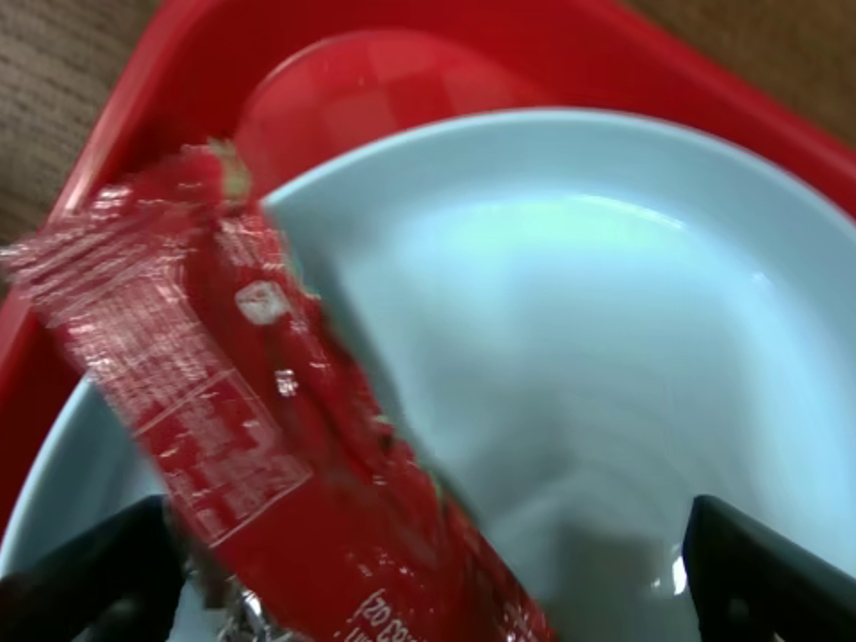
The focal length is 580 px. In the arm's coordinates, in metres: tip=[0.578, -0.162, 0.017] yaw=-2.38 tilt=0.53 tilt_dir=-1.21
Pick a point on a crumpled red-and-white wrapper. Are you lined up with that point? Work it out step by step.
Crumpled red-and-white wrapper: at (250, 411)
Spot straight below the gripper: (430, 527)
Error right in the picture ≈ -0.028 m
Error up in the picture ≈ 0.021 m
Picture right, in the arm's axes = (cos(yaw), sin(yaw)) = (cos(-2.38), sin(-2.38)) = (-0.724, -0.690)
Picture up, in the arm's axes = (-sin(yaw), cos(yaw)) = (0.690, -0.724)
Move = error right × picture right + error up × picture up = -0.028 × (-0.724, -0.690) + 0.021 × (0.690, -0.724) = (0.035, 0.004) m
New position = tip + move = (0.578, -0.162) + (0.035, 0.004) = (0.613, -0.158) m
Distance to move = √(0.035² + 0.004²) = 0.035 m
Lined up (within 0.02 m)? 0.035 ≥ 0.02, so no
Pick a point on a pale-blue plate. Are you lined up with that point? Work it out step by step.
Pale-blue plate: at (632, 321)
Spot straight below the gripper: (430, 527)
Error right in the picture ≈ 0.044 m
Error up in the picture ≈ 0.036 m
Picture right, in the arm's axes = (cos(yaw), sin(yaw)) = (cos(-2.38), sin(-2.38)) = (-0.724, -0.690)
Picture up, in the arm's axes = (-sin(yaw), cos(yaw)) = (0.690, -0.724)
Move = error right × picture right + error up × picture up = 0.044 × (-0.724, -0.690) + 0.036 × (0.690, -0.724) = (-0.007, -0.056) m
New position = tip + move = (0.578, -0.162) + (-0.007, -0.056) = (0.571, -0.218) m
Distance to move = √((-0.007)² + (-0.056)²) = 0.056 m
Lined up (within 0.02 m)? 0.056 ≥ 0.02, so no
